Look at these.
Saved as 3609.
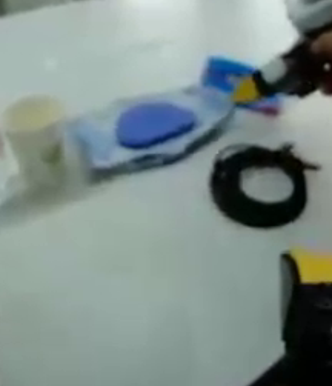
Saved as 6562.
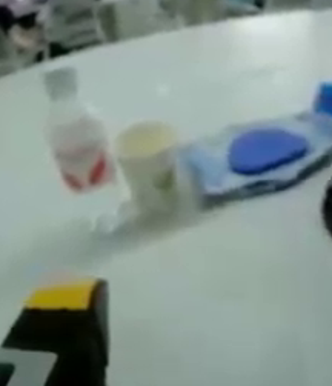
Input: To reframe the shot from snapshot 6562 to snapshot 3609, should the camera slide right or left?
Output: Right
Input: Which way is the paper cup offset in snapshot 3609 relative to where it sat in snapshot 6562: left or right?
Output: Left
